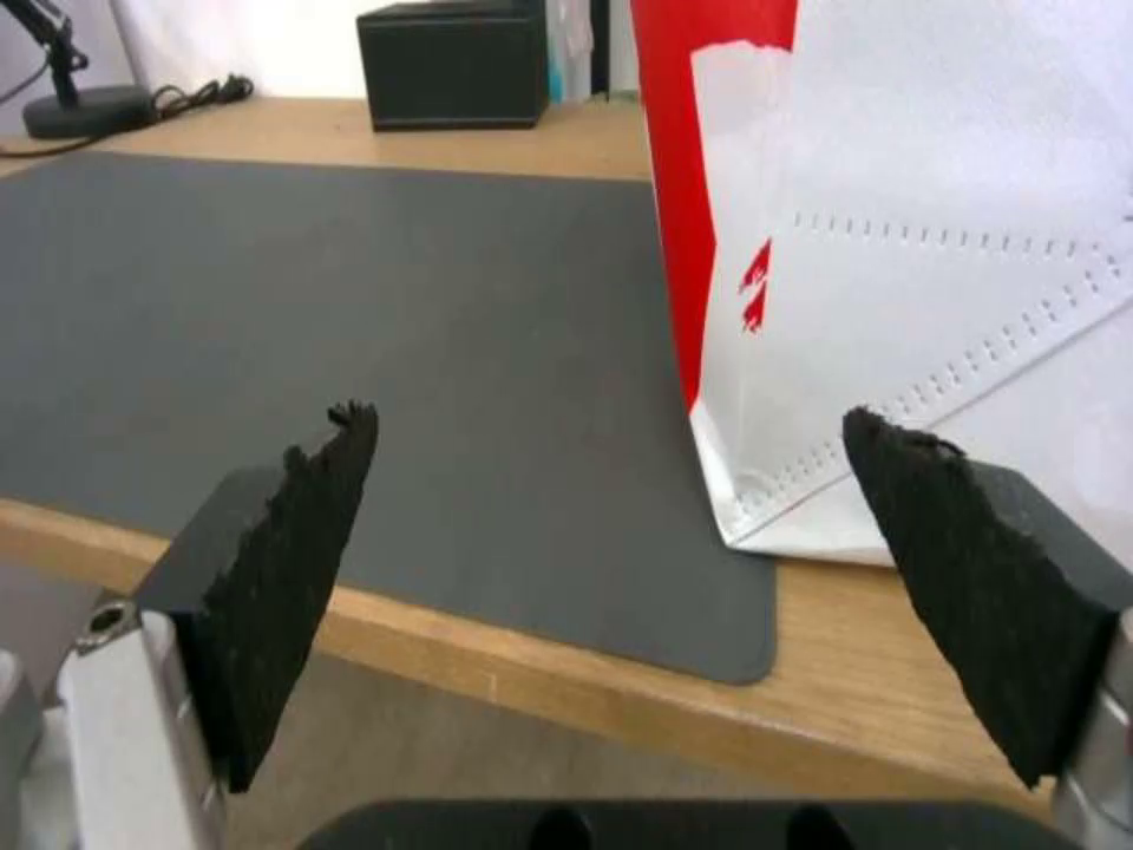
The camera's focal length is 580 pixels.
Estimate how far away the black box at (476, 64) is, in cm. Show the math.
True size ≈ 21.4 cm
Opposite edges: (364, 66), (547, 63)
Apparent size = √((547 - 364)² + (66 - 63)²) = 183 px
Depth = focal length × true size / apparent size = 580 × 21.4 / 183 = 67.8 cm
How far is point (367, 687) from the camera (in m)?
1.107
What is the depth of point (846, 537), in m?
0.213
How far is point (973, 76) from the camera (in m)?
0.149
